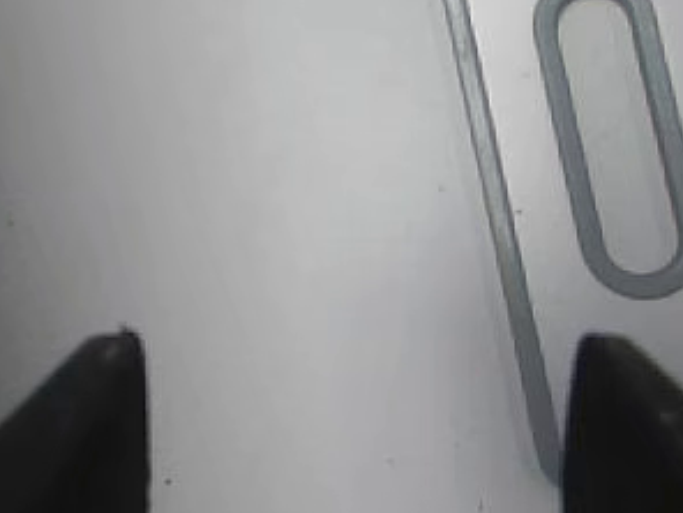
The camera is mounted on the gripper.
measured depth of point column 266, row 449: 397 mm
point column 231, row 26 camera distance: 397 mm
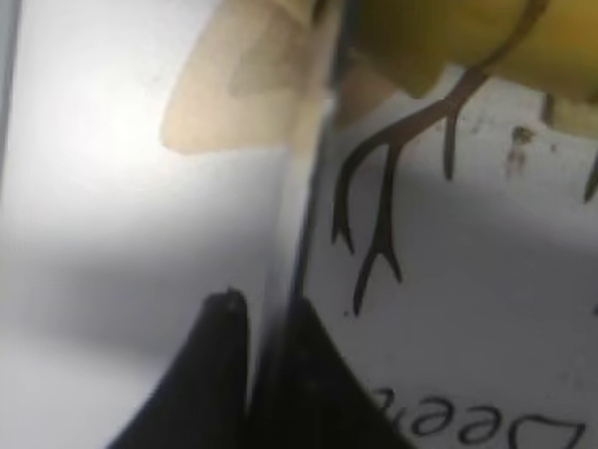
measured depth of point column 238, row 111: 139 mm
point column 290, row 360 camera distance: 99 mm
